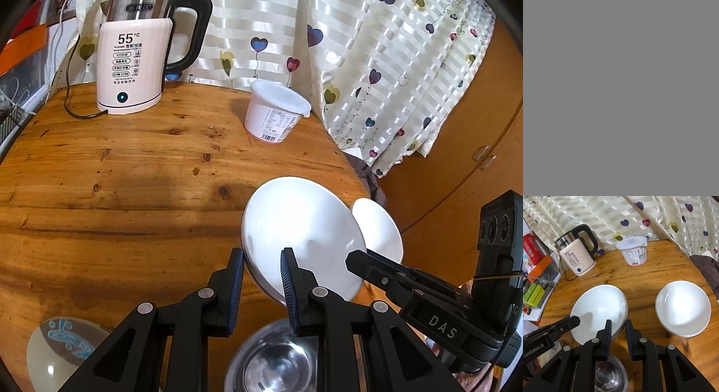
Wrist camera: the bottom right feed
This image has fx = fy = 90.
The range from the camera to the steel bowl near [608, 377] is 137 mm.
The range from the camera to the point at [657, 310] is 145 mm.
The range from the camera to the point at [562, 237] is 302 mm.
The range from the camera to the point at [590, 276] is 410 mm.
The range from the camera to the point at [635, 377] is 128 mm.
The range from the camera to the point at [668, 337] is 159 mm.
